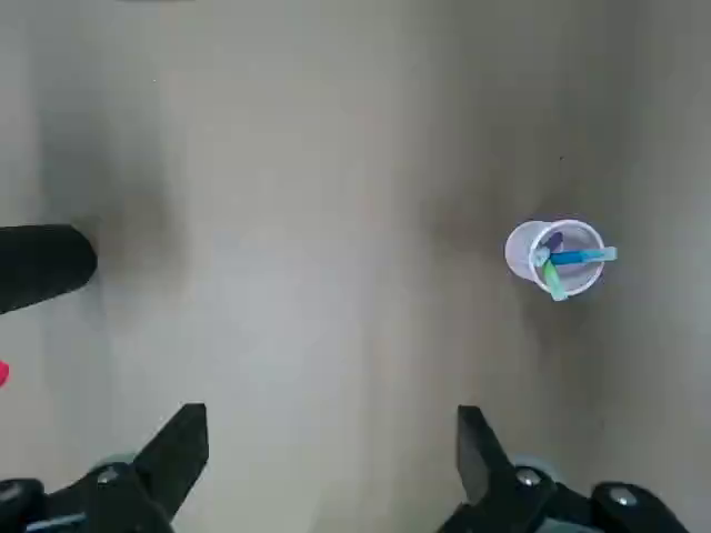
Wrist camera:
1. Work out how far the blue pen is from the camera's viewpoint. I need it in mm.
~515 millimetres
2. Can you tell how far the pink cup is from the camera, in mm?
~528 millimetres
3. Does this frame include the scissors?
no
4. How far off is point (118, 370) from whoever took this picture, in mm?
~627 millimetres
